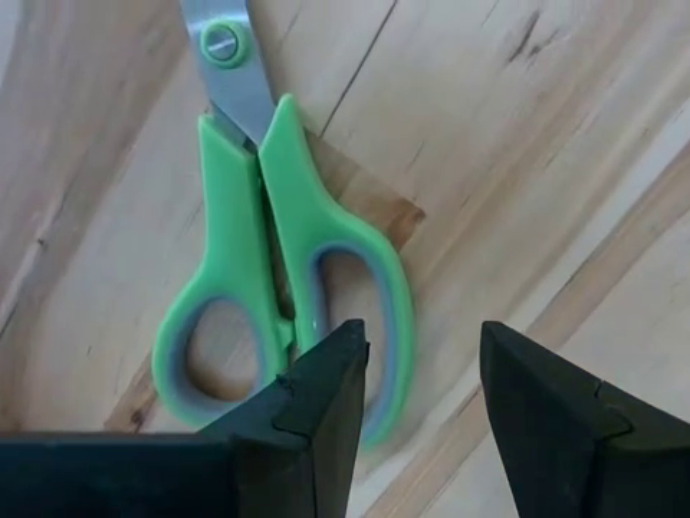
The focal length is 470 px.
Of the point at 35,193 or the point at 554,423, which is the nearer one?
the point at 554,423

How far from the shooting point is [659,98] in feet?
0.394

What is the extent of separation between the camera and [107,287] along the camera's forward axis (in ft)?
0.521

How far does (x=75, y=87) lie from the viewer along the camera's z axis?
0.141 m

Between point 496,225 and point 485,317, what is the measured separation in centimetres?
3.0

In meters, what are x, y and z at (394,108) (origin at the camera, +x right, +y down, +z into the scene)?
(0.014, -0.042, 0.131)

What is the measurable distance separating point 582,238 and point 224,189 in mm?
106

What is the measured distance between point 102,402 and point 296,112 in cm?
12.4

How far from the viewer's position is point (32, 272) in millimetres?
161

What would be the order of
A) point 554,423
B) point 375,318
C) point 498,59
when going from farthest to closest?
point 375,318
point 498,59
point 554,423

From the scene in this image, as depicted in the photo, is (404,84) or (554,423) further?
(404,84)

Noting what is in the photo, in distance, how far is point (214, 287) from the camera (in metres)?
0.142

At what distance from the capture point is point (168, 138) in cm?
14.2

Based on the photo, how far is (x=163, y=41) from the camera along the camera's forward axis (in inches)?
5.27

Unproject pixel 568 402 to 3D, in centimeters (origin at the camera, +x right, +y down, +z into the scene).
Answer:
(3.2, 2.1, 6.4)

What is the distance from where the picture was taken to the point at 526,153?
0.129 meters

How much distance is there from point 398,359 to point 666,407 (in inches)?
3.68

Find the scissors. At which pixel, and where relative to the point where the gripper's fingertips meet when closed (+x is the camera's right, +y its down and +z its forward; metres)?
(230,216), offset (-0.053, -0.032, 0.028)
